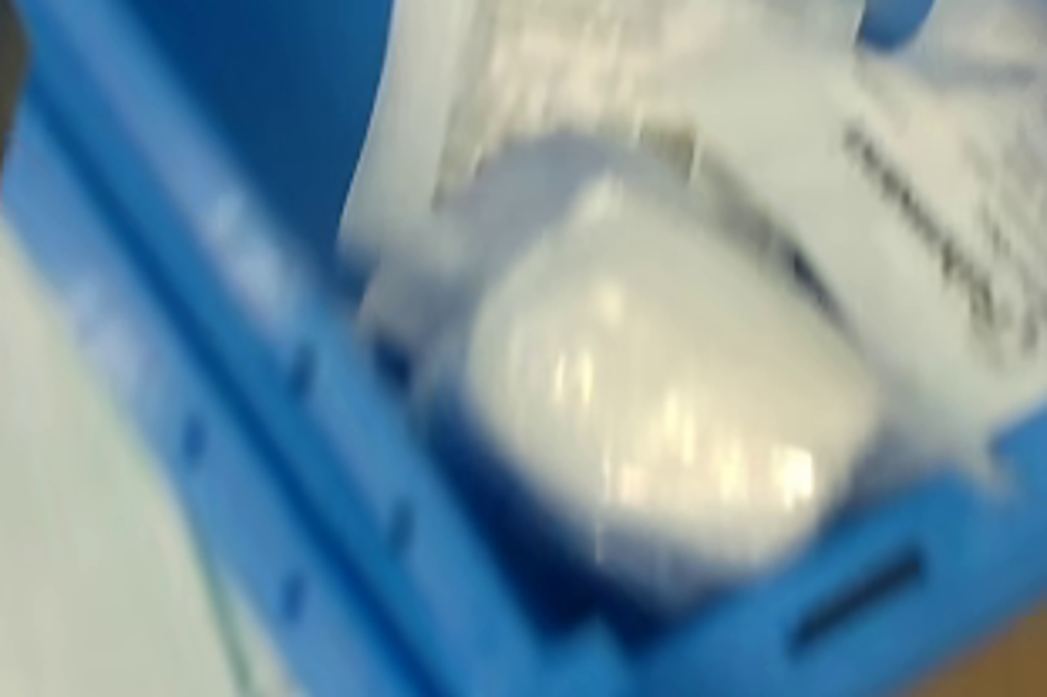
<question>How far is the white packet at (1004, 200) to the small packet at (624, 368)? (in cm)</question>
<answer>6.4</answer>
<question>Do you know how wide the small packet at (624, 368) is? (in cm)</question>
<answer>4.3</answer>
